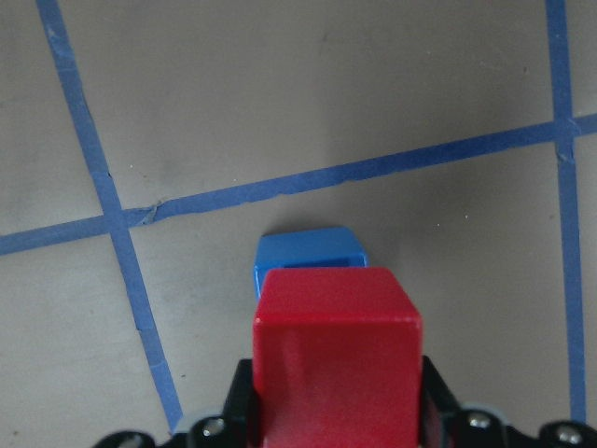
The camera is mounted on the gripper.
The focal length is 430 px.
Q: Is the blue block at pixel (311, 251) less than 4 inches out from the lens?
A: No.
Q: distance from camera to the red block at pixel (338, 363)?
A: That's 127 millimeters.
